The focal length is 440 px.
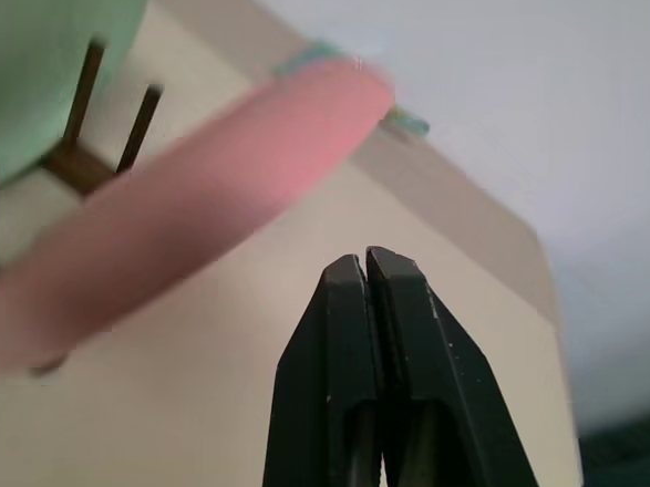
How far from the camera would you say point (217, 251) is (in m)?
0.105

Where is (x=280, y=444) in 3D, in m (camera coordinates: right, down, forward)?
(-0.006, 0.027, 0.057)

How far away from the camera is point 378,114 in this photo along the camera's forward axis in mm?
127

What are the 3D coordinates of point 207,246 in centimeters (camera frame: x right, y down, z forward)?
(-2.8, 0.1, 10.4)

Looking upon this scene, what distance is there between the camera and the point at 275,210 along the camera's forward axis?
106mm

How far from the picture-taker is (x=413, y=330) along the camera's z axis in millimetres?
67

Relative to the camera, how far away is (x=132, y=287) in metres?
0.105

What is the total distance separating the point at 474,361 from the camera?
66 mm

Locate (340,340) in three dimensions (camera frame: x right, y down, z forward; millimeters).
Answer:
(2, 14, 65)

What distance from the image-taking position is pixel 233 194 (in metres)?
0.104

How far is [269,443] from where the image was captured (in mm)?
58

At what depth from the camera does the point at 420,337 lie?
2.59 inches
